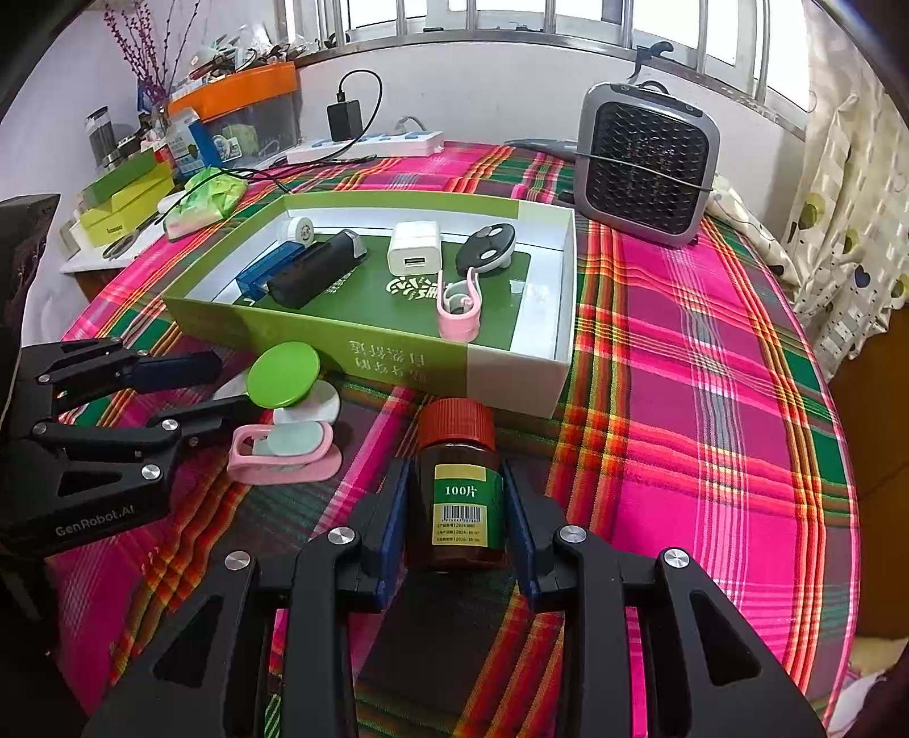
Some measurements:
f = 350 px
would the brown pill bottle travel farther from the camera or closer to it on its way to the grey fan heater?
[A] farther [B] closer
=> [A] farther
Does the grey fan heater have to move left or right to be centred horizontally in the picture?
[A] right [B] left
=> [B] left
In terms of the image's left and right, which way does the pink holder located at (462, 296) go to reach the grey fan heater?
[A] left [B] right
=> [B] right
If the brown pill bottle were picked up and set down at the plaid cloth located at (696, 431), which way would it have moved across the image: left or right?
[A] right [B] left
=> [A] right
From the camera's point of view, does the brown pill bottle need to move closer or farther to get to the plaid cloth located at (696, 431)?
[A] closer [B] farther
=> [B] farther
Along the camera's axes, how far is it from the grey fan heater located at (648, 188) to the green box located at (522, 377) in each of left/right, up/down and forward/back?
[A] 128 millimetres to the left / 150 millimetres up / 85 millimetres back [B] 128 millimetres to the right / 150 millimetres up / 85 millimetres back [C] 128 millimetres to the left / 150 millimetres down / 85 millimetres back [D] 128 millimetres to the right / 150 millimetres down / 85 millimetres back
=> [C] 128 millimetres to the left / 150 millimetres down / 85 millimetres back
